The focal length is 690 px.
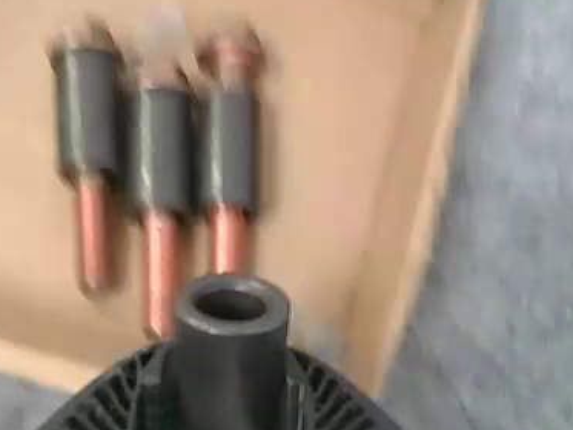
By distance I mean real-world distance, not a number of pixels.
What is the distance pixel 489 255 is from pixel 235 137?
0.274 feet

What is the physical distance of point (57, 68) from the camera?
0.674 ft

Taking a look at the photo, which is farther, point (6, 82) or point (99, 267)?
point (6, 82)

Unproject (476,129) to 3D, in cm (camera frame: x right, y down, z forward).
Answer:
(6.2, -2.8, 23.0)

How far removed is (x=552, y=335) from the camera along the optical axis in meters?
0.20

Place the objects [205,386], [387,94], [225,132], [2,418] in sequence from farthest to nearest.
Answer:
[387,94] > [225,132] > [2,418] > [205,386]

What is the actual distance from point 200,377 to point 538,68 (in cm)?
18.6

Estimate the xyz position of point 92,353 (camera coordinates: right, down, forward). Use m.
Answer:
(-0.052, 0.037, 0.183)

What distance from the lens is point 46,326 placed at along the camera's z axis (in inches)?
7.28

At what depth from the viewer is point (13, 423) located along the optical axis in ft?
0.57

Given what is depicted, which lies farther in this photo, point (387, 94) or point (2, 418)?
point (387, 94)

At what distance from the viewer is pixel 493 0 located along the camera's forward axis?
25.7 centimetres

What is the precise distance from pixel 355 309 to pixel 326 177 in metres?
0.05

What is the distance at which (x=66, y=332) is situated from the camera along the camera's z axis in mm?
185

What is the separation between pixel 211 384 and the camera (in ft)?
0.35

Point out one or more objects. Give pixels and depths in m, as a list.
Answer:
- cardboard box (433,172): 0.176 m
- black sleeve (225,381): 0.106 m

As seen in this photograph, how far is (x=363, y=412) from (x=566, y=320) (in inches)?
4.64

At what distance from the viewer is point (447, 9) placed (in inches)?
8.47
